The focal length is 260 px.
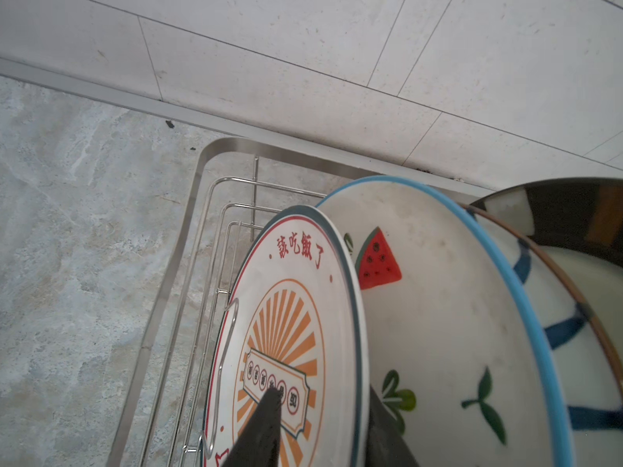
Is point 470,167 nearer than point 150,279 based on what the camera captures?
No

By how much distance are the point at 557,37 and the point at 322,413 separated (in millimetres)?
352

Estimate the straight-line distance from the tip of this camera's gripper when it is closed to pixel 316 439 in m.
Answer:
0.025

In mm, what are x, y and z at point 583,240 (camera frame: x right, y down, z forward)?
(137, 4, 132)

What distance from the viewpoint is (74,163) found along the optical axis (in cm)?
26.8

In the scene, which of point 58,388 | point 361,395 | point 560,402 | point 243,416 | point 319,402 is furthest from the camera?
point 58,388

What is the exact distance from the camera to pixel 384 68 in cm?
28.8

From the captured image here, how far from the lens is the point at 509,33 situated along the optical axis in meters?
0.250

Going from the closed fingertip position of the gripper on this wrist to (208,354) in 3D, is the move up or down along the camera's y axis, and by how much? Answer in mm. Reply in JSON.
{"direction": "down", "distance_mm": 44}

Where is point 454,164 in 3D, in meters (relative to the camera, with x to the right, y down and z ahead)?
(0.210, -0.093, 0.390)

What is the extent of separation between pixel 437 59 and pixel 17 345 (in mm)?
439

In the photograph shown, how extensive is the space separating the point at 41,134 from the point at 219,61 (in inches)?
7.48

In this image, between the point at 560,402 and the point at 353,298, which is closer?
the point at 560,402

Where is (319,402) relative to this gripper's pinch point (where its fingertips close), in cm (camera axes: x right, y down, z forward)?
(0.4, 1.0, 1.7)

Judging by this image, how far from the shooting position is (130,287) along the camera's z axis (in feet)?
0.771

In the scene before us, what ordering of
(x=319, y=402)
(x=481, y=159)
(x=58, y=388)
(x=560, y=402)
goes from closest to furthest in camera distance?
(x=560, y=402) → (x=319, y=402) → (x=58, y=388) → (x=481, y=159)

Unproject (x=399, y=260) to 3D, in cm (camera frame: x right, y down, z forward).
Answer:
(4.2, 1.3, 12.4)

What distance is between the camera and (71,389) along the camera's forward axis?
0.649 ft

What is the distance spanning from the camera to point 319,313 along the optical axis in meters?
0.125

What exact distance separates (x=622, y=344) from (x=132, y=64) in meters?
0.449

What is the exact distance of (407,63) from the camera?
11.09 inches

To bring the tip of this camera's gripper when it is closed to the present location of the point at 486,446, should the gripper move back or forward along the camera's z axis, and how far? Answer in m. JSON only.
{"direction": "back", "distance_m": 0.017}

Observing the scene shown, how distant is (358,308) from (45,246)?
0.288 metres

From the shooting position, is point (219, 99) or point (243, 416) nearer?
point (243, 416)

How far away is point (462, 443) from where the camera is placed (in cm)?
8.0

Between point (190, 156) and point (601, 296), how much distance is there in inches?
13.53

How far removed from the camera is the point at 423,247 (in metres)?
0.112
